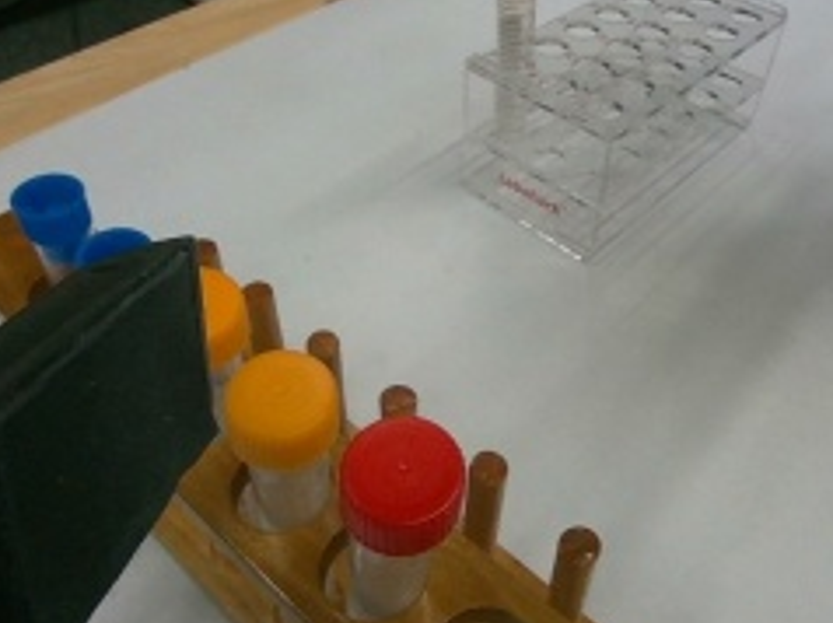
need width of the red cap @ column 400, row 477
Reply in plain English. Probably around 2.0 cm.
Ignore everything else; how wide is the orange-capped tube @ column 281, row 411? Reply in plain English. Just about 1.9 cm.
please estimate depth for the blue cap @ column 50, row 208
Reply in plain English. 18.6 cm, roughly.
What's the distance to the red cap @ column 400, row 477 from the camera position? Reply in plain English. 12.3 cm, roughly.
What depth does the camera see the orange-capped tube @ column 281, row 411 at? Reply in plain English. Around 13.9 cm.
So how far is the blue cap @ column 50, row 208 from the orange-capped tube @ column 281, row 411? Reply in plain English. Approximately 9.3 cm.
